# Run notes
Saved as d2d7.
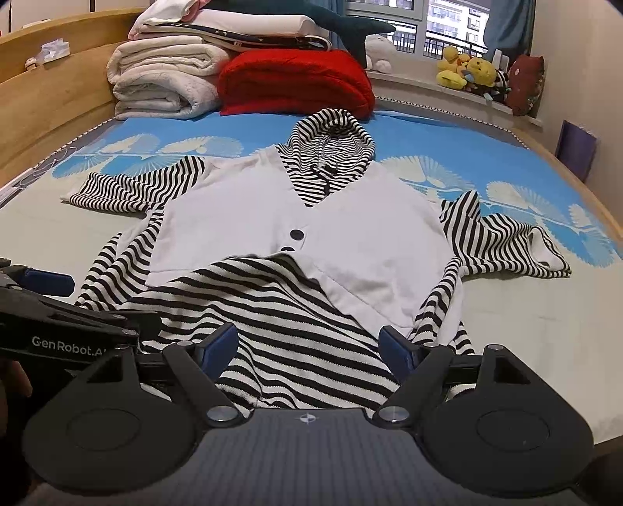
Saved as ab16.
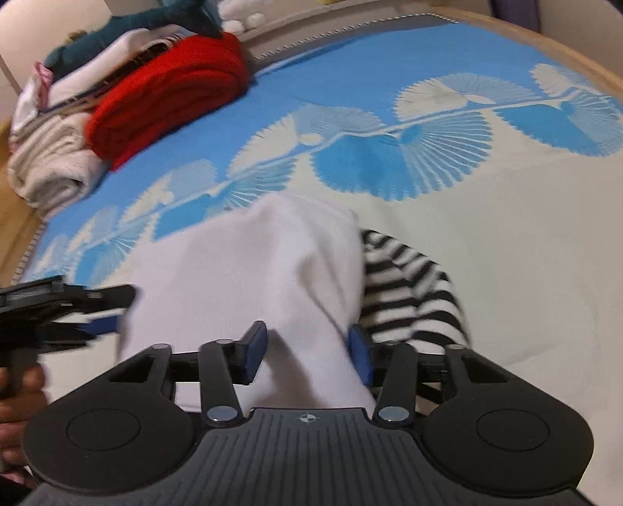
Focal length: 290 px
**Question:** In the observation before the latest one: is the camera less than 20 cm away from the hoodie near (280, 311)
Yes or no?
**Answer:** no

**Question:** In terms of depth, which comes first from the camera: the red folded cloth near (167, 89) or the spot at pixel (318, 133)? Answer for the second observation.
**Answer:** The closer one is the spot at pixel (318, 133).

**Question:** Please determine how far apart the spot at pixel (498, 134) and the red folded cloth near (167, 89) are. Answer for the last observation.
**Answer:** I'd say 81 cm.

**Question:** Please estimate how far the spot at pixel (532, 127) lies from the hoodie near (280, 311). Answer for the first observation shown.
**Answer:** Roughly 168 cm.

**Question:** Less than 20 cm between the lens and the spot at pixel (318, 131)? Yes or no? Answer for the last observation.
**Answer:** no

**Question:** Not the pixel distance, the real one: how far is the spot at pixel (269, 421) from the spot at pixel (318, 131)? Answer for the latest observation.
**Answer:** ~46 cm

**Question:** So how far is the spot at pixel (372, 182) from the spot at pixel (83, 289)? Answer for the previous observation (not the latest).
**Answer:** Just about 54 cm.

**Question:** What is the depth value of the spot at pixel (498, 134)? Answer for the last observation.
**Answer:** Looks like 30 cm.

